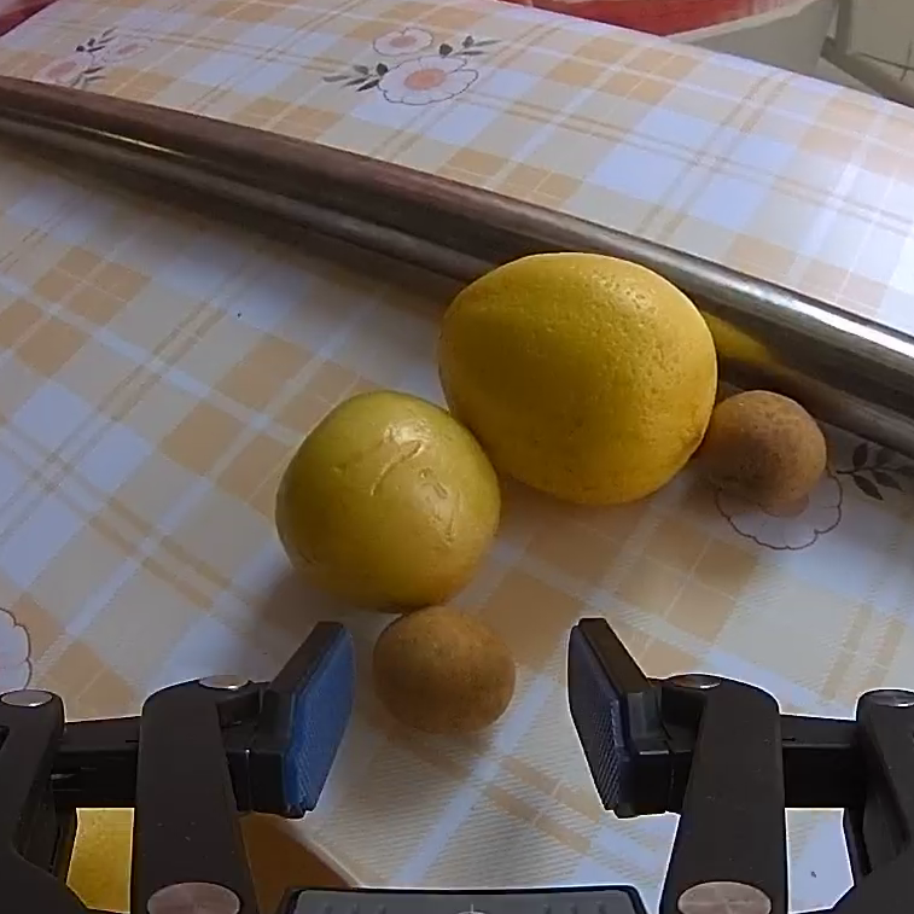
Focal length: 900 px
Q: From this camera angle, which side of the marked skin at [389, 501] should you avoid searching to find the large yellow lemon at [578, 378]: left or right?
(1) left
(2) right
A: (1) left
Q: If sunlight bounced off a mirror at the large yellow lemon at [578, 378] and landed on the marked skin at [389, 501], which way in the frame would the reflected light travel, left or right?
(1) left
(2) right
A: (1) left
